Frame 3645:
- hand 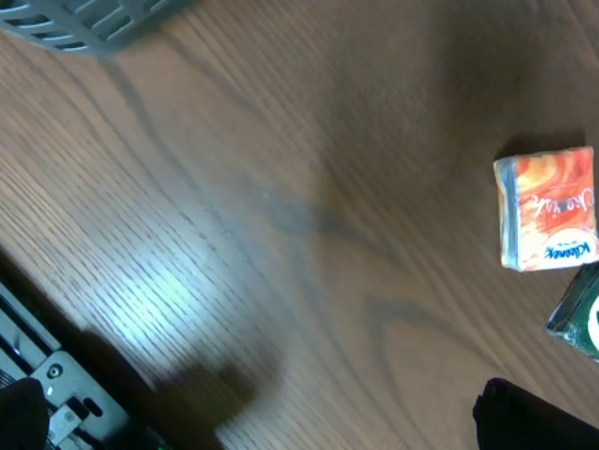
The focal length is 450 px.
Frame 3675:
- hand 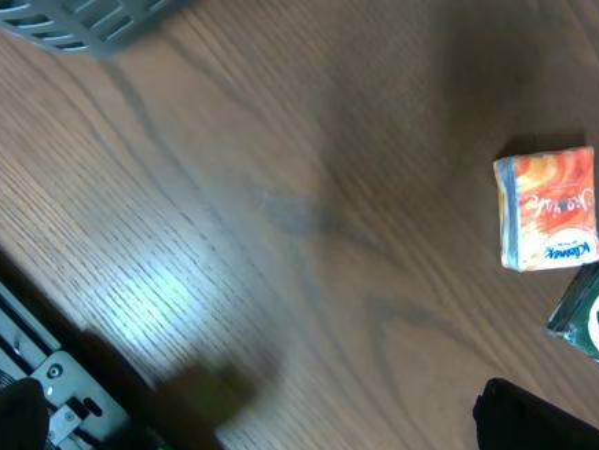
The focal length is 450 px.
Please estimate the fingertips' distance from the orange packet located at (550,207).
roughly 26.0 centimeters

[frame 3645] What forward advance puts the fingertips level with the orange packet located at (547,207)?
roughly 18.6 centimeters

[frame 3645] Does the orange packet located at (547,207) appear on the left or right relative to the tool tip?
right

